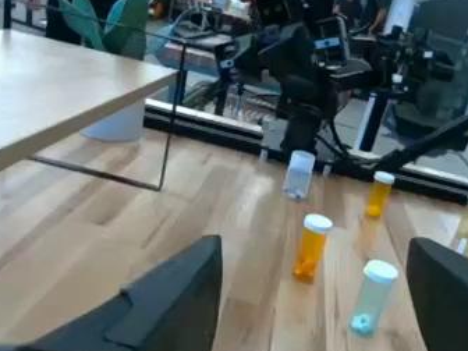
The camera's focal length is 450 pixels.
Is the white cap seen at (380,272) offset to the left relative to the end effector?
no

Would a 29in forward shift leave the gripper's fingertips short of the yellow bottle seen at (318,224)?
no

Hey, if I nudge the gripper 20in forward, are the fingertips going to end up short of the white cap seen at (380,272)?
no

Quick one: down or up in the image to get the gripper lined up with the white cap seen at (380,272)?
down

right or left: to end up in the horizontal centre of the frame, which way does the yellow bottle move?
left

